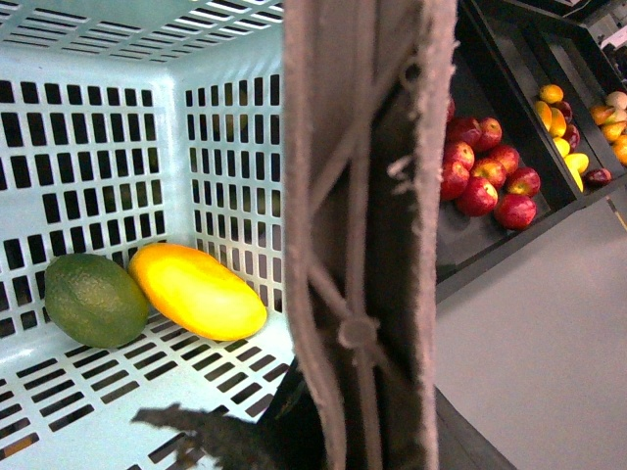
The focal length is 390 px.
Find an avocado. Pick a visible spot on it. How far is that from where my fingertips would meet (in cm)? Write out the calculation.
Where the fingertips would meet: at (347, 322), depth: about 10.2 cm
Avocado: at (94, 299), depth: about 26.2 cm
Ahead = object depth - fingertip depth = 26.2 - 10.2 = 16.0 cm
Right of the fingertips: about -15.6 cm
Down from the fingertips: about 1.8 cm
Total distance = sqrt(ahead^2 + right^2 + down^2) = sqrt(16.0^2 + (-15.6)^2 + 1.8^2) = 22.4 cm
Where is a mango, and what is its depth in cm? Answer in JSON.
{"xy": [197, 290], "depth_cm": 28.5}
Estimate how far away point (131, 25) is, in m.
0.22
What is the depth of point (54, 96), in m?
0.26
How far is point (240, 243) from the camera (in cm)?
30.7
